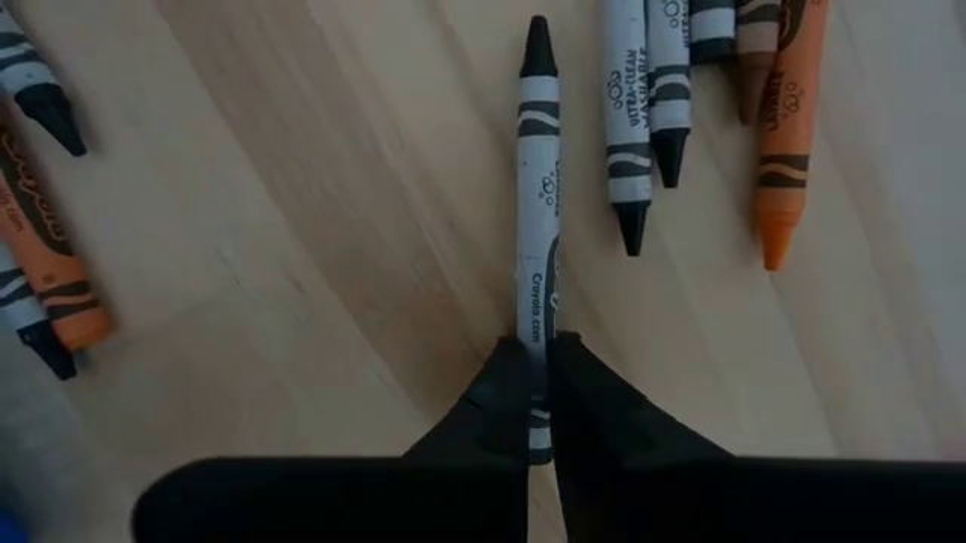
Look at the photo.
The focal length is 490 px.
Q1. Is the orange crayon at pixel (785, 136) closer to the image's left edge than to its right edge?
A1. no

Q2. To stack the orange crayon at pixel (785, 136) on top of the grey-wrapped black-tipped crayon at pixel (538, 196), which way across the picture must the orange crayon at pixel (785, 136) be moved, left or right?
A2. left

